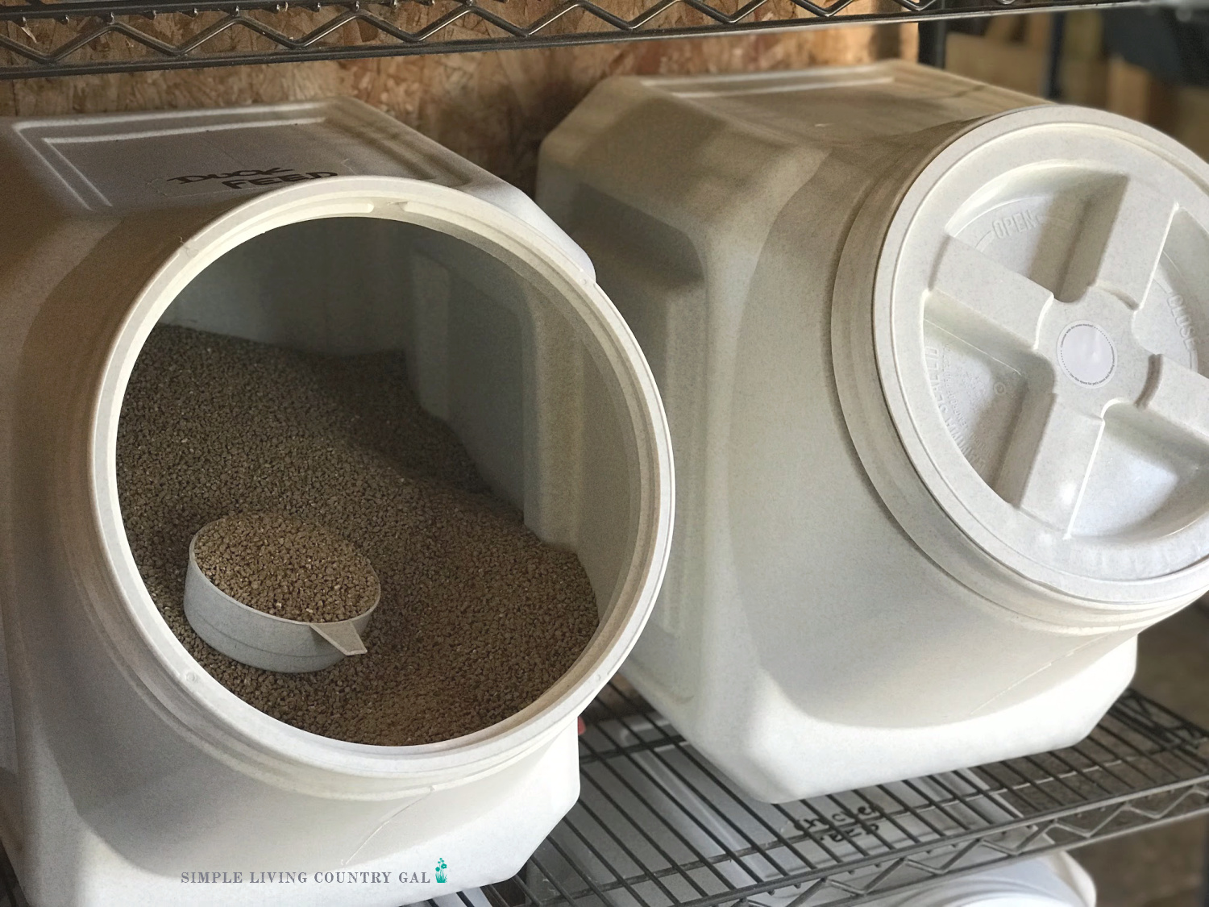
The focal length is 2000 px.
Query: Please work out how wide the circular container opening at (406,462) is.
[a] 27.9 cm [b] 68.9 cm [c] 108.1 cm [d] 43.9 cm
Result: [a] 27.9 cm
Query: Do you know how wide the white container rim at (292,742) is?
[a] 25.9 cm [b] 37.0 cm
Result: [a] 25.9 cm
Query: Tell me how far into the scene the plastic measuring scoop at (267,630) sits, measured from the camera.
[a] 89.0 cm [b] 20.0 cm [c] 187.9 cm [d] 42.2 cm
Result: [a] 89.0 cm
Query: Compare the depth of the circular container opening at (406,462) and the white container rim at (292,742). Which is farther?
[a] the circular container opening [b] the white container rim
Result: [a] the circular container opening
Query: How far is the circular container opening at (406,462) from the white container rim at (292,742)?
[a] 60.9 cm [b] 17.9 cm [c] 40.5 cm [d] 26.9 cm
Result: [d] 26.9 cm
